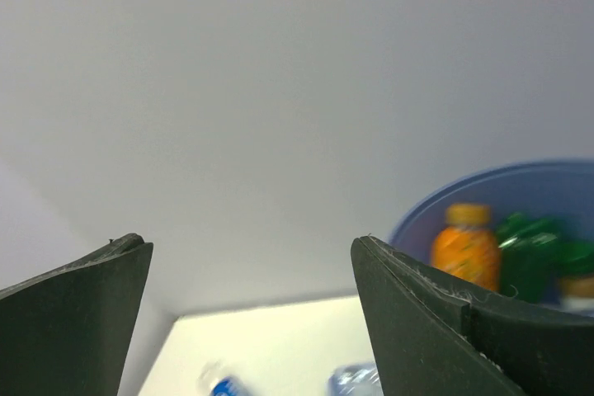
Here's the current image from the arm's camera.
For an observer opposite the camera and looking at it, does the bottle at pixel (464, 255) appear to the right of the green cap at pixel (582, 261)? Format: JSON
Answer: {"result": "yes"}
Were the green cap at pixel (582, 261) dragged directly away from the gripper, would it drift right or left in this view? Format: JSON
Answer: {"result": "right"}
